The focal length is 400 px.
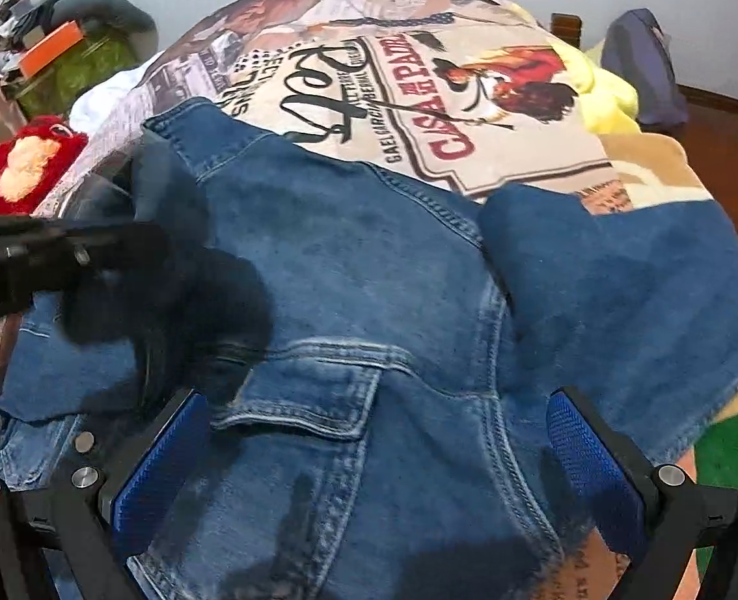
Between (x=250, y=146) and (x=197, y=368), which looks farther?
(x=250, y=146)

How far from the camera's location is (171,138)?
292mm

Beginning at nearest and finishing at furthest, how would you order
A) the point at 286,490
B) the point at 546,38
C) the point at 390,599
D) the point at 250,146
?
the point at 390,599 < the point at 286,490 < the point at 250,146 < the point at 546,38

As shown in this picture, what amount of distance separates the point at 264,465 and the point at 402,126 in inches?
11.60

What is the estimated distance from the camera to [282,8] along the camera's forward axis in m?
0.56

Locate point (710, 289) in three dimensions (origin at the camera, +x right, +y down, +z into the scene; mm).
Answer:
(236, -2, 202)

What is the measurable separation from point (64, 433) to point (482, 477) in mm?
269

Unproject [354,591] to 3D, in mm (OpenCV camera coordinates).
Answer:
(-6, 116, 128)

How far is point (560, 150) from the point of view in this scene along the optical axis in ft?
0.99

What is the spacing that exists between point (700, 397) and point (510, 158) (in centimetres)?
23.2

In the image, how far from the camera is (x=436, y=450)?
0.17m

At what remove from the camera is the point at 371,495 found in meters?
0.16

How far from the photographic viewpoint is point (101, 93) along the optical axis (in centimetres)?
74.6

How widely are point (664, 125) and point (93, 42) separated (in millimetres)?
2232

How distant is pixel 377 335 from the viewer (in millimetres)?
215

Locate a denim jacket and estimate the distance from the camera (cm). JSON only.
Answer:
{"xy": [347, 301], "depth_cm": 23.5}

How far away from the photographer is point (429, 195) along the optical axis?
0.27 m

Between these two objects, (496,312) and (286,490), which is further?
(496,312)
